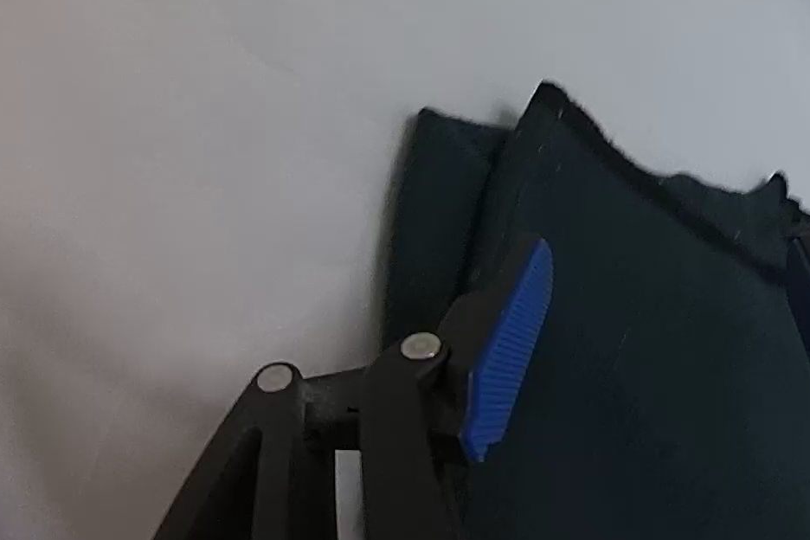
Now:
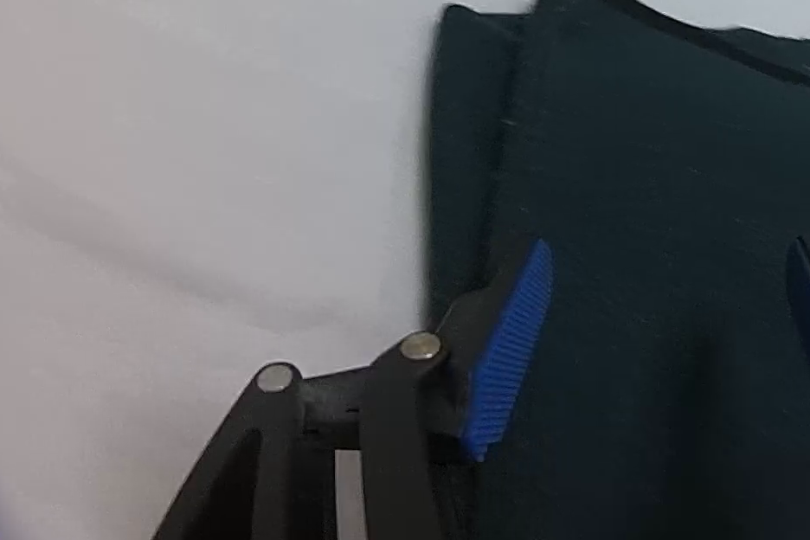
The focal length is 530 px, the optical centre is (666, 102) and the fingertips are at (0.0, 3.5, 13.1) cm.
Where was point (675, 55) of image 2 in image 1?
[627, 207]
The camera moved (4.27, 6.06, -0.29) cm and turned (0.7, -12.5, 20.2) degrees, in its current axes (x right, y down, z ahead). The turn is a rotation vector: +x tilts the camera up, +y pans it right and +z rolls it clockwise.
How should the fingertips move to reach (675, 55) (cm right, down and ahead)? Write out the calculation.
Match in image 1: (627, 207)
Lens distortion: small
Corrected for the turn = (627, 207) rotated by (-0.7, 12.5, -20.2) degrees = (782, 202)
Disparity in y = 202 - 55 = 147 px
Pixels from centre = 202 - 102 = 100 px
Depth = (focal length * move down - pixels from centre * move ahead) / disparity = (530 * 6.06 - 100 * (-0.29)) / 147 = (3211.8 - (-29)) / 147 = 3240.8 / 147 = 22.0 cm
Right of the camera = (x - centre x) * depth / focal length = (675 - 666) * 22.0 / 530 = 0.4 cm
Down from the camera = (y - centre y) * depth / focal length = (55 - 102) * 22.0 / 530 = -2.0 cm
From the fingertips = (right, down, depth) - fingertips = (0.4, -2.0, 22.0) - (0.0, 3.5, 13.1) = (0.4, -5.5, 8.9) cm
Would the fingertips close on that exact spot? no
